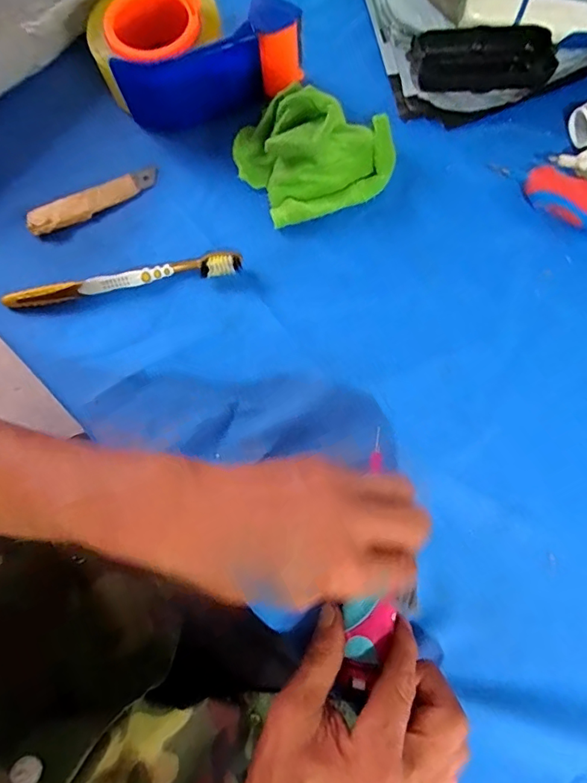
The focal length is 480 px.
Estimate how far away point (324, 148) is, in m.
0.357
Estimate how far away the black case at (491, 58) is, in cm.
40.8
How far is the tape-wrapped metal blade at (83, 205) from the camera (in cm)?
39.6
